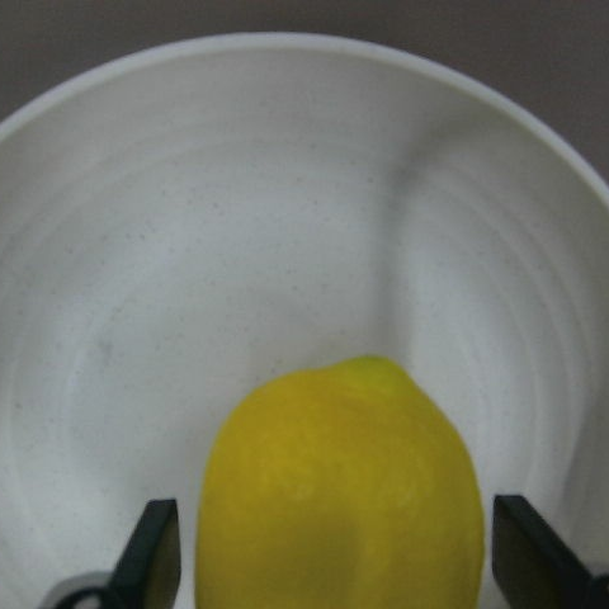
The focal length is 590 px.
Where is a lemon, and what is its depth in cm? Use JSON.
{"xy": [341, 504], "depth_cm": 11.8}
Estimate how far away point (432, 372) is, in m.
0.159
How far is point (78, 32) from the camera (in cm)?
14.3
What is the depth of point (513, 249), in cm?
14.7
